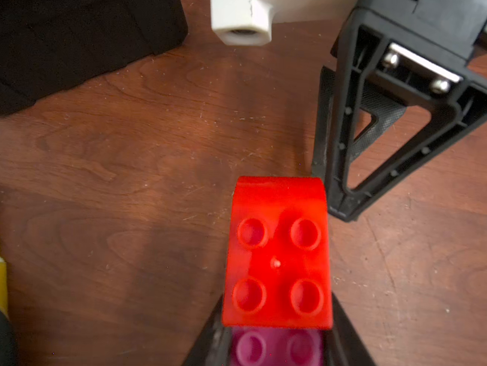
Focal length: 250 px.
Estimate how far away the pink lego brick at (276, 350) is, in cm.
6.9
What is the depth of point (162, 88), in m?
0.24
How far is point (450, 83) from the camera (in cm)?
10.4
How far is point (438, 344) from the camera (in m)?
0.18
